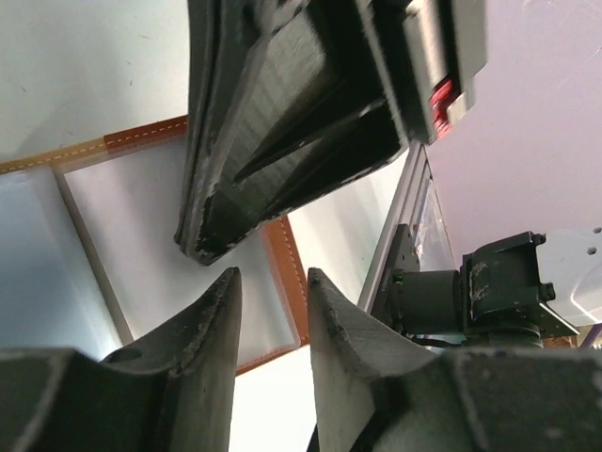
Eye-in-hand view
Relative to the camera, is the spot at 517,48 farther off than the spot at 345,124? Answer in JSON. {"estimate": true}
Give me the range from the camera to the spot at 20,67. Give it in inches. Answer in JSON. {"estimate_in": 5.2}
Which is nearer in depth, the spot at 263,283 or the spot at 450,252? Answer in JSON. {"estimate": "spot at 263,283"}
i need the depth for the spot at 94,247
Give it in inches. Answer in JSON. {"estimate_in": 5.3}
